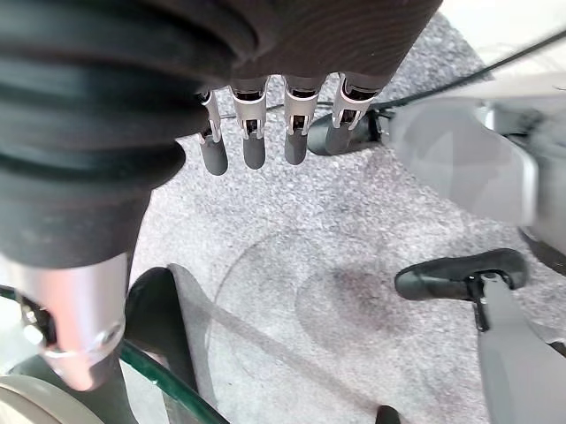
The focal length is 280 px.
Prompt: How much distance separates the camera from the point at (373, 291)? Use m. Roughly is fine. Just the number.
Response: 0.56

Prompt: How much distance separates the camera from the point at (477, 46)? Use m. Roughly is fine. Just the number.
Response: 0.41

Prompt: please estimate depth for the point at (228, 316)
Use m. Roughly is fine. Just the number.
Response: 0.70

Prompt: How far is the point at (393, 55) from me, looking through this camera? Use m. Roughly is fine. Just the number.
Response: 0.07

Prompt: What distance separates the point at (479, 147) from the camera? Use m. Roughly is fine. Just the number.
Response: 0.15

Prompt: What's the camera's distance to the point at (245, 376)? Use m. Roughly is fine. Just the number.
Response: 0.76

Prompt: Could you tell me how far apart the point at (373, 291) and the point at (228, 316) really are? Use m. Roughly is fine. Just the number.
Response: 0.36

